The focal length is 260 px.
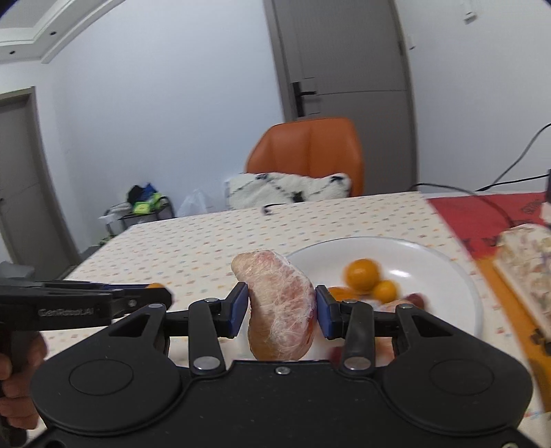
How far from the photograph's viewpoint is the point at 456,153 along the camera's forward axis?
1033mm

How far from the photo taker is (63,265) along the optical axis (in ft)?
6.650

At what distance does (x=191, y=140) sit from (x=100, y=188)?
1.153 m

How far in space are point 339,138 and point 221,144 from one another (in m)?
1.130

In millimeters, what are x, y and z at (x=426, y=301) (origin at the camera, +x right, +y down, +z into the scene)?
(129, 66, 199)

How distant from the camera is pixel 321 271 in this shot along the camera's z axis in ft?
0.931

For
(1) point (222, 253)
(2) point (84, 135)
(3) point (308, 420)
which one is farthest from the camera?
(2) point (84, 135)

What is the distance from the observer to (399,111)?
1488mm

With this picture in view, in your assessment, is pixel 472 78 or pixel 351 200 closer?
pixel 351 200

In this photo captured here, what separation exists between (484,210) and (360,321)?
46.4cm

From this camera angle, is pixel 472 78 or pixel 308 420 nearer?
pixel 308 420

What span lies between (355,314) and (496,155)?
105.2 cm

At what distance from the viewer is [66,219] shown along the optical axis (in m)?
2.062

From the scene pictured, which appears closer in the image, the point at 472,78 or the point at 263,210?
the point at 263,210

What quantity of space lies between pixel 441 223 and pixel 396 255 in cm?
16.2

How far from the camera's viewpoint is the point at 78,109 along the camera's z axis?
1.673 metres

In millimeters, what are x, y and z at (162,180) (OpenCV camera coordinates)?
(-986, -386, 1915)

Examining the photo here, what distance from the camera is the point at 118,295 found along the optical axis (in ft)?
0.569

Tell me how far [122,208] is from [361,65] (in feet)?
6.931

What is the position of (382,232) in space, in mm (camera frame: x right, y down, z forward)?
(154, 7, 379)

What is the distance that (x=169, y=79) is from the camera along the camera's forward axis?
1.555m

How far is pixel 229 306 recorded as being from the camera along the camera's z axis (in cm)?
10.1

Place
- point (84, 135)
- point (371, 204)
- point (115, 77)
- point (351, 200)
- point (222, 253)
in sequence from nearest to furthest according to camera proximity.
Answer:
point (222, 253), point (371, 204), point (351, 200), point (115, 77), point (84, 135)
